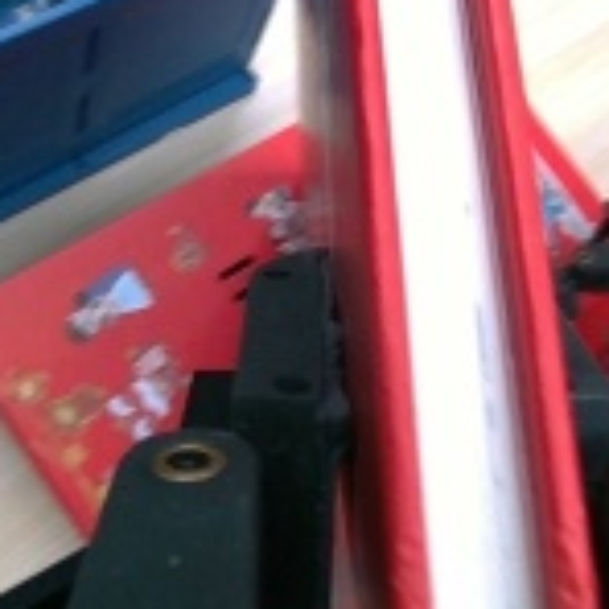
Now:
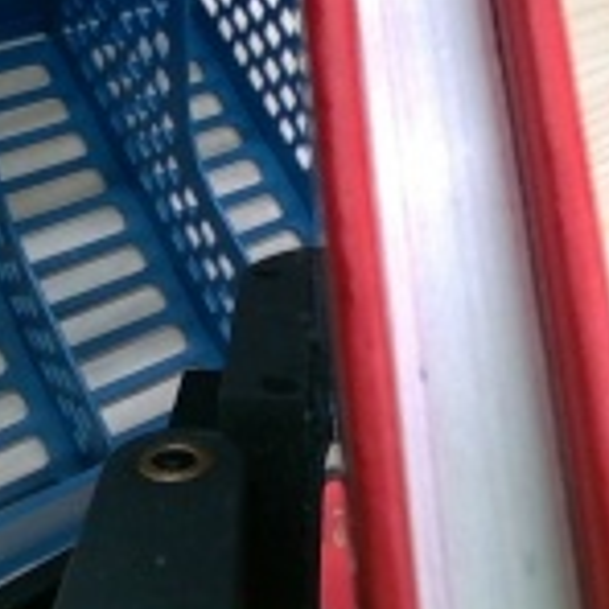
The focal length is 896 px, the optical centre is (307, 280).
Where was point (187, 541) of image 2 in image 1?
on the gripper
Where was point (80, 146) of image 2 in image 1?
out of view
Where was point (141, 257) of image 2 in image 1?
out of view
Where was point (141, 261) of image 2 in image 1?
out of view
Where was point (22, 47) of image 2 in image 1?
out of view
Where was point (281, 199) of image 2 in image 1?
out of view
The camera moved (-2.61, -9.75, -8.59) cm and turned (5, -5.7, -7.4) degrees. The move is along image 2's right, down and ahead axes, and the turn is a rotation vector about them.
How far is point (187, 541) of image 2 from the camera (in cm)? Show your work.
In image 1: it moves with the camera, so can't triangulate
Estimated depth ≈ 6.6 cm
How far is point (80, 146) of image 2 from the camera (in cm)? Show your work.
In image 1: out of view, so can't triangulate
Estimated depth ≈ 46.9 cm
